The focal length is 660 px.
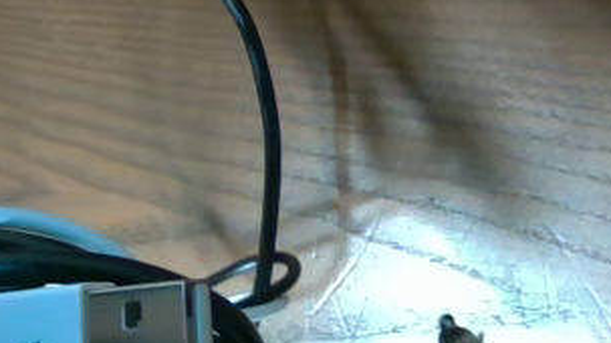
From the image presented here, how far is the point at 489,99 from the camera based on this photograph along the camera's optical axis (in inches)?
6.60

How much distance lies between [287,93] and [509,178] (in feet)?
0.22

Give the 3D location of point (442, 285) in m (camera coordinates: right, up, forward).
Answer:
(0.038, -0.032, 0.184)

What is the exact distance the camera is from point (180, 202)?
0.22 meters

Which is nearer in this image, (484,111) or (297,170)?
(484,111)

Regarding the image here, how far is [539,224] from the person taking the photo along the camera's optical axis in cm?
16.8

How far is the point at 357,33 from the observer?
18.1 cm

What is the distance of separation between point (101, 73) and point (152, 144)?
32 millimetres

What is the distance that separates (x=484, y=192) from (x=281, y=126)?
0.06m

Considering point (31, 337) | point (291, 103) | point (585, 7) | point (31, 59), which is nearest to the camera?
point (31, 337)

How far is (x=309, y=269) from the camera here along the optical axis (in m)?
0.20

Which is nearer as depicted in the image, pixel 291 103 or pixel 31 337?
pixel 31 337

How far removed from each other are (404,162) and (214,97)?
6.5 centimetres

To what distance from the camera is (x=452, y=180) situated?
176 millimetres

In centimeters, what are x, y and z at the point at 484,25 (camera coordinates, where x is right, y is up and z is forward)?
(4.5, 3.7, 16.5)

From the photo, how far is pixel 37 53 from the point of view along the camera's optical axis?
0.24 metres

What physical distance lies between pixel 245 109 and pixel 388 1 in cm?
5.6

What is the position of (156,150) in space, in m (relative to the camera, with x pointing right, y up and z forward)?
(-0.051, 0.007, 0.222)

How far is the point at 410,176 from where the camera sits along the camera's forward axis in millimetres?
182

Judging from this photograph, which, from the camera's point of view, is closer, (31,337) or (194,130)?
(31,337)

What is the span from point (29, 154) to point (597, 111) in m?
0.20

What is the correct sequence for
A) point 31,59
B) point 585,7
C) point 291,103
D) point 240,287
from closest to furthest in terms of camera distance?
point 585,7 → point 291,103 → point 240,287 → point 31,59

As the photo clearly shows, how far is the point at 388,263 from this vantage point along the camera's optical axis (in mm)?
190
